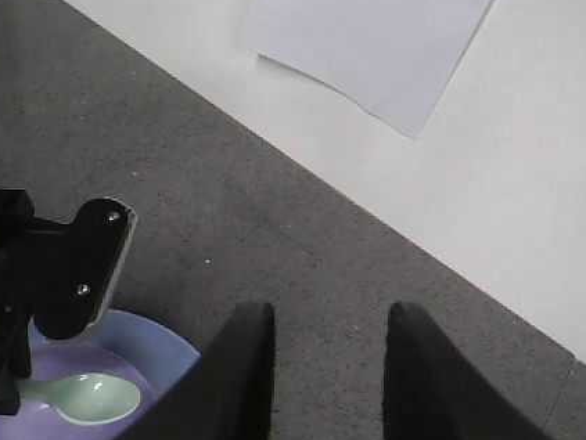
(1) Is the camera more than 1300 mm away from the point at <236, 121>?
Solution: no
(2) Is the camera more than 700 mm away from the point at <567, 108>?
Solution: no
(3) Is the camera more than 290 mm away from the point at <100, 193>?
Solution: yes
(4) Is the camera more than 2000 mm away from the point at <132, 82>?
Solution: no
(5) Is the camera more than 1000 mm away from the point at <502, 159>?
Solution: no
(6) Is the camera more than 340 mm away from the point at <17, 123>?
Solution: yes
